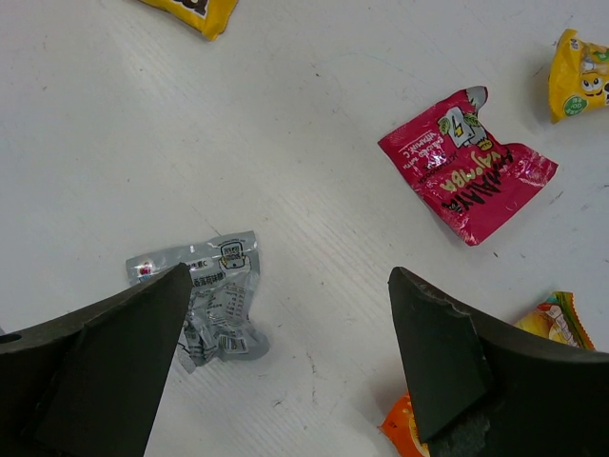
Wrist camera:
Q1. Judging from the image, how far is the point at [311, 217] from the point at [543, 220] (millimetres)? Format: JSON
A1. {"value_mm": 182}

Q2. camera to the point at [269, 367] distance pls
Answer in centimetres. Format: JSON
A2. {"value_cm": 26}

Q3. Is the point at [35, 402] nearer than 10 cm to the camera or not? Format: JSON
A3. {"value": true}

